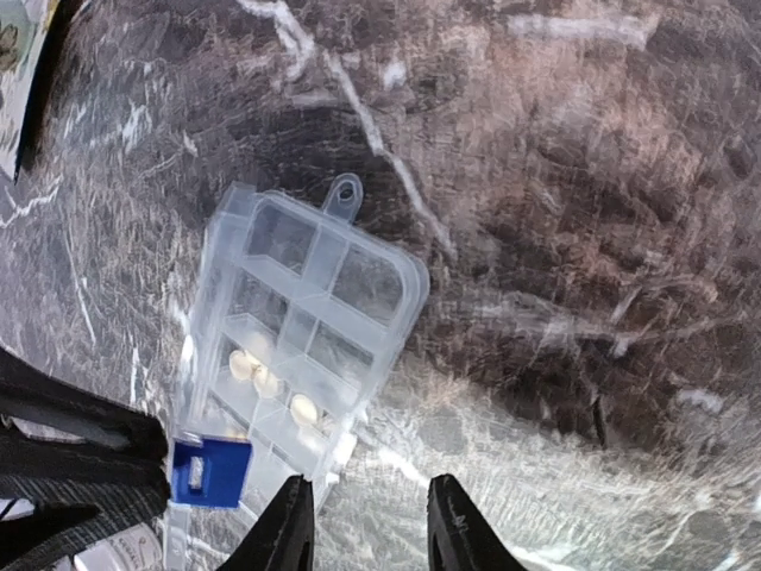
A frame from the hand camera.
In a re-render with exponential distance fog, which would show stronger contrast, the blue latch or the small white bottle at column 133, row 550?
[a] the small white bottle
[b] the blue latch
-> [b]
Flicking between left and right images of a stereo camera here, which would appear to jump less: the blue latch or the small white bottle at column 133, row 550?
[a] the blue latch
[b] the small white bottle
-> [b]
